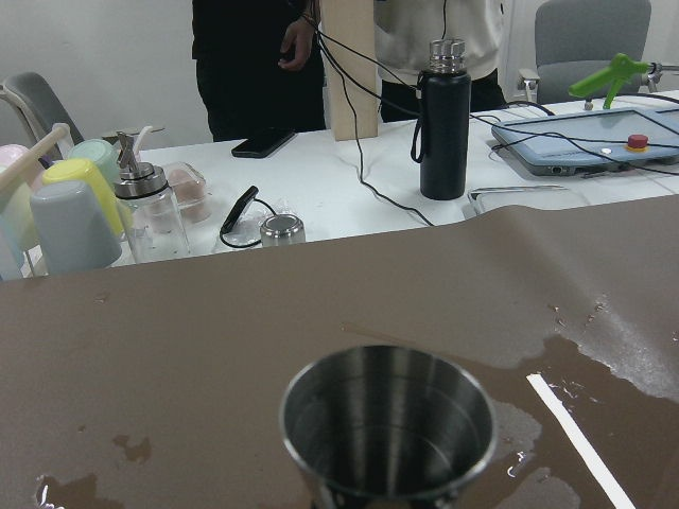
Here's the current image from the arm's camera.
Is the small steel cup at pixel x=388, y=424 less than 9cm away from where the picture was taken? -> No.
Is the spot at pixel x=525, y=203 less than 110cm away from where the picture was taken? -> Yes.
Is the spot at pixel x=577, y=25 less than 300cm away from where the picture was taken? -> Yes.
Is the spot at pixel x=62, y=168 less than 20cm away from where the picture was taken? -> No.
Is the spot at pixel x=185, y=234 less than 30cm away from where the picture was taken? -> No.
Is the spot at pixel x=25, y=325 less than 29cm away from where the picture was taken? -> No.
